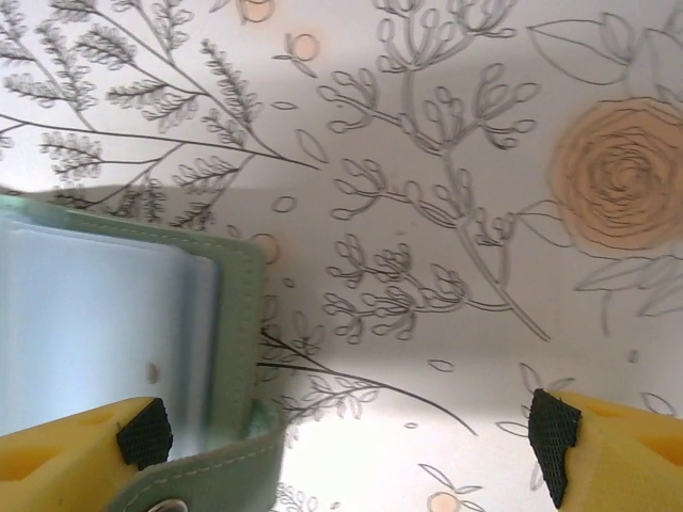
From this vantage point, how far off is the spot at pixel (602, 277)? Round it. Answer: About 11cm
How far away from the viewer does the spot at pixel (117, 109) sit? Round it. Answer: About 12cm
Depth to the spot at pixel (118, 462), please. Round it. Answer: About 7cm
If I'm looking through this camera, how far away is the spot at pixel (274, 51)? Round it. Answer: About 11cm
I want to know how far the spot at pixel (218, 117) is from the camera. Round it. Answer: About 11cm
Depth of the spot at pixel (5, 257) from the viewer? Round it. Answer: About 12cm
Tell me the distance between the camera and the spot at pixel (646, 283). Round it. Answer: About 11cm
